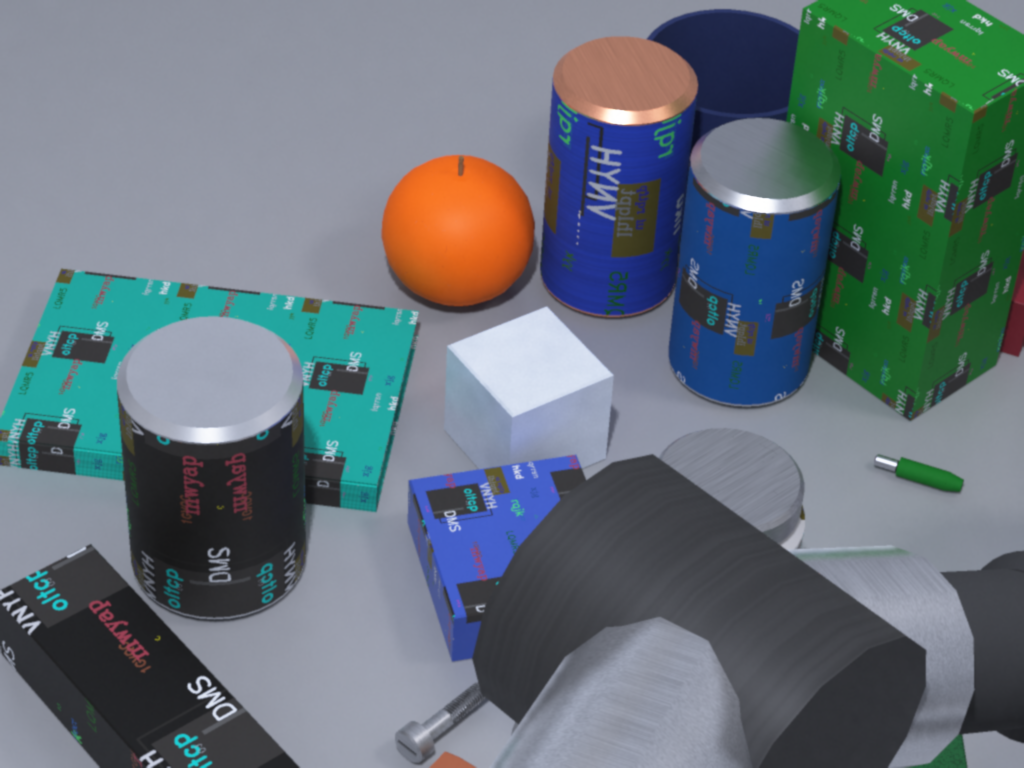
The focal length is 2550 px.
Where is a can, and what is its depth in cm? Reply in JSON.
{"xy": [616, 175], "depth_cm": 115.4}
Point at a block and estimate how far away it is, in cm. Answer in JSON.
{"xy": [527, 394], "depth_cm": 109.7}
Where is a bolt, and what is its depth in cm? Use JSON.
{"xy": [424, 734], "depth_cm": 100.6}
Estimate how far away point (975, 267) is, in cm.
113.2
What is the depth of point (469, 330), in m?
1.206
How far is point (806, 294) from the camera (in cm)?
113.5
